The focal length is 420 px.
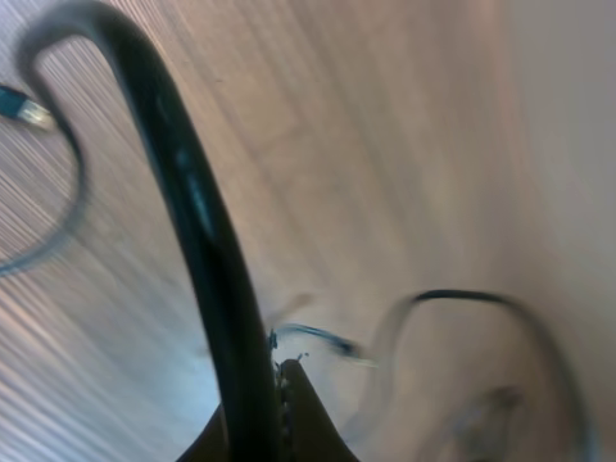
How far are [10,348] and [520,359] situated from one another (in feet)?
2.248

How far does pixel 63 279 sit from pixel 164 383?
0.115 m

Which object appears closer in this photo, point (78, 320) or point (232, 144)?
point (78, 320)

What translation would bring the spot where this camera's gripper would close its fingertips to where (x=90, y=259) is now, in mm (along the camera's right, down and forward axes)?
(-136, -15, 170)

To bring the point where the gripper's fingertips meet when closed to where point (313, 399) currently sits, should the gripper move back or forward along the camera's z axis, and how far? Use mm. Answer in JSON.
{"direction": "back", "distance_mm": 22}

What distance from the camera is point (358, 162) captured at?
1.271 feet

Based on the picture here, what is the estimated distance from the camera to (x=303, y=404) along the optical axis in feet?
0.230

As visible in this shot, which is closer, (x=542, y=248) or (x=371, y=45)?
(x=371, y=45)

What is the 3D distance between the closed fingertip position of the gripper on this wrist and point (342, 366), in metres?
0.356

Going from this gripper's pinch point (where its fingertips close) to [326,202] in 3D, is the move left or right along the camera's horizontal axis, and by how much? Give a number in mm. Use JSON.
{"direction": "right", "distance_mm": 24}

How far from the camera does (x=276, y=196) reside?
0.341m

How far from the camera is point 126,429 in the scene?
12.02 inches

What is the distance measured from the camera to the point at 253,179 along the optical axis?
32.5 cm

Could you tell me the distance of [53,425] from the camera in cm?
27.2

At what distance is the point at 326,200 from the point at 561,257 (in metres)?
0.444

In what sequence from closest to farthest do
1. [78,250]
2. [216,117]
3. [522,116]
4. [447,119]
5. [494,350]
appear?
[78,250] → [216,117] → [447,119] → [522,116] → [494,350]

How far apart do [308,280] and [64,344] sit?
0.202 meters

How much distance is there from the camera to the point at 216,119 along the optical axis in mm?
297

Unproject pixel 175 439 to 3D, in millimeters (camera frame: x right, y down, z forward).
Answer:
(-110, 172, 333)

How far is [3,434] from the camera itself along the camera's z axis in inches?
10.01

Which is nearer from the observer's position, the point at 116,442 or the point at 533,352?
the point at 116,442

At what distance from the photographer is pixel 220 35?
0.285 m

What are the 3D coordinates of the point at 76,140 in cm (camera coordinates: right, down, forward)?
(-14.3, -5.6, 24.5)

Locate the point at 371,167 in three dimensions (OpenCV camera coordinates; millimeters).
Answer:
(59, -60, 398)

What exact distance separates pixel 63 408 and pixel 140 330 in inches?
2.84

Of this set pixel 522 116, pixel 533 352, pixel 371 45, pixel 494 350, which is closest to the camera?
pixel 371 45

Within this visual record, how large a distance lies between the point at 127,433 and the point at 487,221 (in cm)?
45.7
